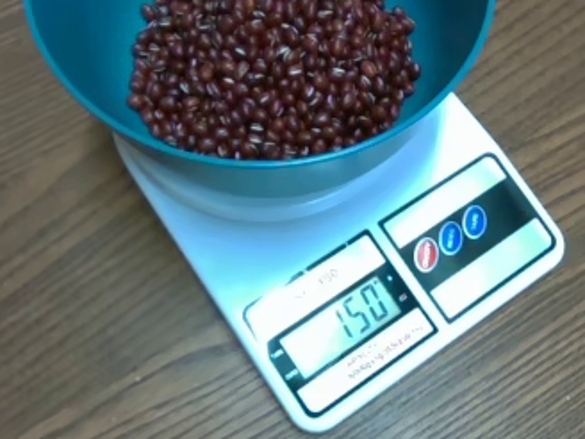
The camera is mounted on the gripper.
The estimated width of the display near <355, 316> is 2.0 centimeters.
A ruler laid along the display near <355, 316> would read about 5.1 centimeters.
